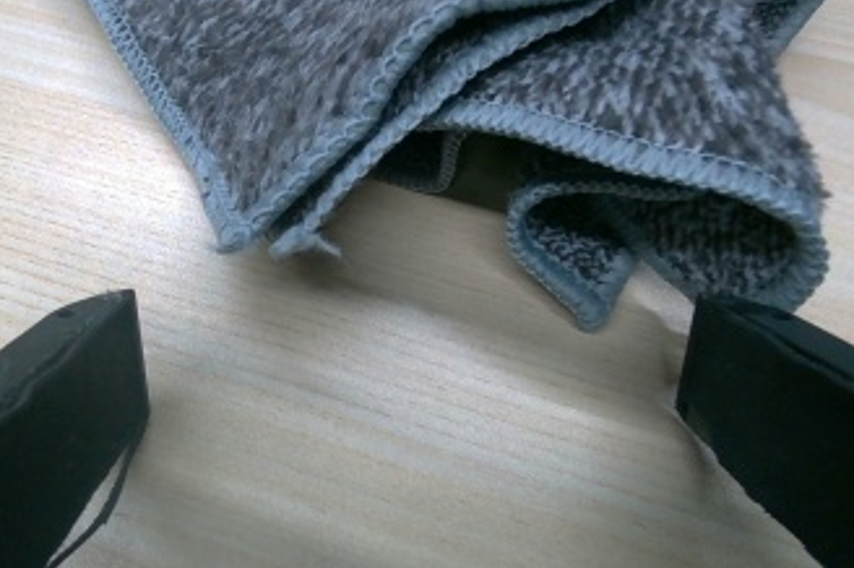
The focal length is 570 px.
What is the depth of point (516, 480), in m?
0.09
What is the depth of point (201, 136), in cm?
11.4
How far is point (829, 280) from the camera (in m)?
0.11
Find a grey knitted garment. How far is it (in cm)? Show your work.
Location: (331, 71)
Endpoints: (178, 145), (805, 145)
Size in pixels = 805 - 178 = 627 px
Real size ≈ 10.5 cm
Depth = focal length · real size / size in pixels = 570 · 10.5 / 627 = 9.5 cm
